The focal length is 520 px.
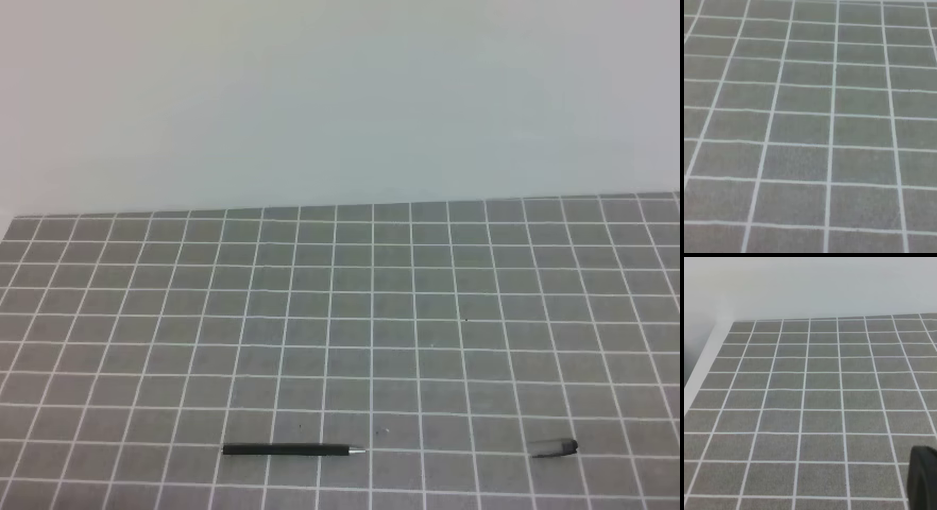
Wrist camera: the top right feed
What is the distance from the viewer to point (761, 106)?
42.2 centimetres

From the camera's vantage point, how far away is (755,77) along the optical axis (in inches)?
17.91

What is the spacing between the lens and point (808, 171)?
36.4cm

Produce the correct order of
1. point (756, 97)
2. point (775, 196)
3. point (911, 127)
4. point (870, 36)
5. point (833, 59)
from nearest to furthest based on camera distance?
1. point (775, 196)
2. point (911, 127)
3. point (756, 97)
4. point (833, 59)
5. point (870, 36)

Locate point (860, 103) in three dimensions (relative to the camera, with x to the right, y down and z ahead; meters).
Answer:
(0.041, -0.019, 0.429)

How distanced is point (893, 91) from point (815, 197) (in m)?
0.145

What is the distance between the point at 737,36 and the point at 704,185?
7.94 inches

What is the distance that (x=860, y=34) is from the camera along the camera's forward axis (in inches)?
20.50

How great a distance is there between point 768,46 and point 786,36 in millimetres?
26

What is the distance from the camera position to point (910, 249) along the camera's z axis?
312 mm

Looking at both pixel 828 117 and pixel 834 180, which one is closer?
pixel 834 180

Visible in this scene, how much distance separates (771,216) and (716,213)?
3.5cm

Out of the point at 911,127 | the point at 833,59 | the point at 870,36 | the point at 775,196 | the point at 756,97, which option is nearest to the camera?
the point at 775,196

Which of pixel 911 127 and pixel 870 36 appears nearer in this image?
pixel 911 127

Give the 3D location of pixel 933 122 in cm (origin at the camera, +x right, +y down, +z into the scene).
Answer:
(9.7, -0.3, 41.1)

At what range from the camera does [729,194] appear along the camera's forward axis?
345 millimetres

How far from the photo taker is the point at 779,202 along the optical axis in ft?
1.116

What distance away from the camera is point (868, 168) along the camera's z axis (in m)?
0.366

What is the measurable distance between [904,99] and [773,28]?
0.165 metres

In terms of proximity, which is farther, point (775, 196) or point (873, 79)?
point (873, 79)

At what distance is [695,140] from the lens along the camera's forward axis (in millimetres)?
387

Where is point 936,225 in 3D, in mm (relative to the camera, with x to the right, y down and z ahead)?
(79, 62, 327)

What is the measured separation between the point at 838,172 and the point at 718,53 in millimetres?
188
